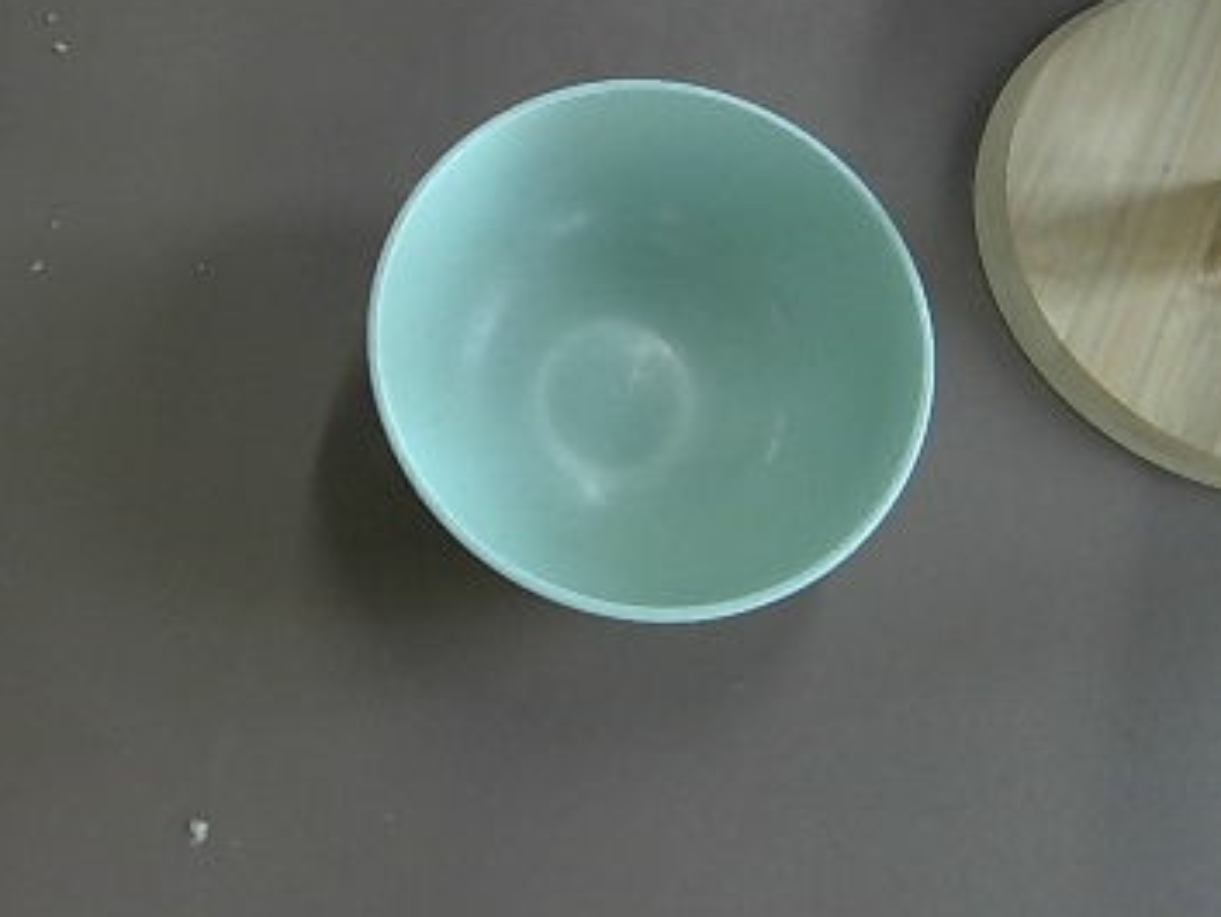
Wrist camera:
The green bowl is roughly 134 millimeters across.
